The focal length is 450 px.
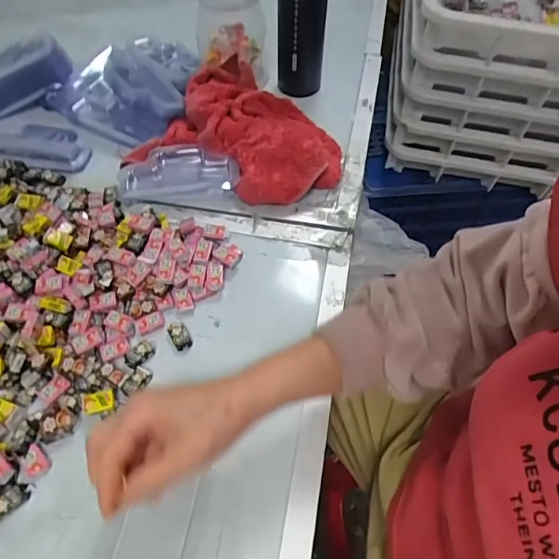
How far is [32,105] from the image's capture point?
0.634 metres

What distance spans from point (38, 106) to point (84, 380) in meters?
0.427

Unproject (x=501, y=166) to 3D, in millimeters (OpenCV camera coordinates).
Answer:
(401, -205, 818)

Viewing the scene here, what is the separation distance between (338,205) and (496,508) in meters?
0.371

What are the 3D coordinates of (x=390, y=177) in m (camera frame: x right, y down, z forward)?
(0.217, -0.200, 0.886)

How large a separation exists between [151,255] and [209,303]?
83 millimetres

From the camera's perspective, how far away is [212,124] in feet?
1.809

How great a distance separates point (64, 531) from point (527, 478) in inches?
13.38

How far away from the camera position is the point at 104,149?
60.3 centimetres

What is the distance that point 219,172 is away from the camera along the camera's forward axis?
21.71 inches

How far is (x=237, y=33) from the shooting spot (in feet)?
2.166

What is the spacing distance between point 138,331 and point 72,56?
594 mm

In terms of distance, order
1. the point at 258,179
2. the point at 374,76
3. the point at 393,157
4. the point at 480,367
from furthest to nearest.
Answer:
the point at 393,157 > the point at 374,76 > the point at 258,179 > the point at 480,367

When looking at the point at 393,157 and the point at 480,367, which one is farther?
the point at 393,157

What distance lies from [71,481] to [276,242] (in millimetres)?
304

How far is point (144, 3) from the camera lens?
2.836 ft

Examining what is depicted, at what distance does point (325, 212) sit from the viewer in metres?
0.533

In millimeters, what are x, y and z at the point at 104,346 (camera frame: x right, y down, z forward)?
(-171, 65, 442)

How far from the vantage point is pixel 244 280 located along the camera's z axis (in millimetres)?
494

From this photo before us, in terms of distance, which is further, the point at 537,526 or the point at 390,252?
the point at 390,252

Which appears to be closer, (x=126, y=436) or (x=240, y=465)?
(x=126, y=436)

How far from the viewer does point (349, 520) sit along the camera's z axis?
3.023ft

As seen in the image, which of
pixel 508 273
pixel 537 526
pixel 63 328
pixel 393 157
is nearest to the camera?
pixel 537 526
